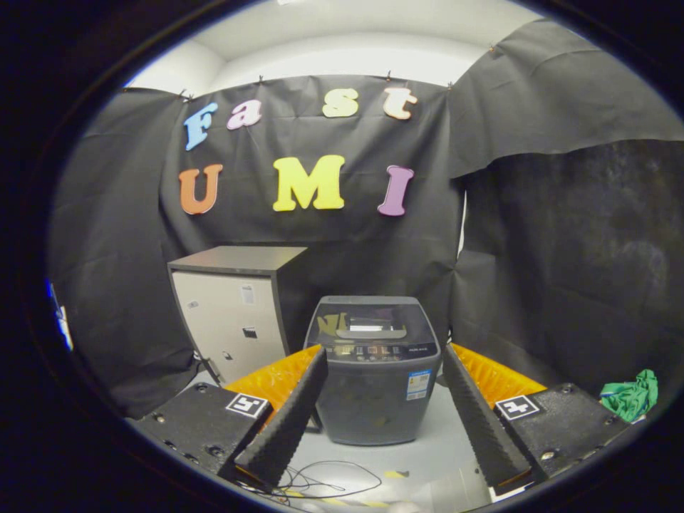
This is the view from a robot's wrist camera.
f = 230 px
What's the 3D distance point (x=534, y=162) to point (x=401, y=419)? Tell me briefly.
About 1.192 metres apart.

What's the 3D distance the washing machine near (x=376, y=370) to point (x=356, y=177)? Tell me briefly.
About 0.963 metres apart.

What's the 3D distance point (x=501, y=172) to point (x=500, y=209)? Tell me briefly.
About 0.183 metres apart.

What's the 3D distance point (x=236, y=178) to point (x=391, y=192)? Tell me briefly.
About 0.828 metres apart.

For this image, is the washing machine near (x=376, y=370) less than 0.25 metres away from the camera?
no

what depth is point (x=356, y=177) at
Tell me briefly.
Estimated at 1.078 metres.

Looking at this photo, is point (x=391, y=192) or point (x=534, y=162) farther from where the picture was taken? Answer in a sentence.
Point (x=391, y=192) is the more distant one.

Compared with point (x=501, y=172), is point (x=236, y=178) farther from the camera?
yes

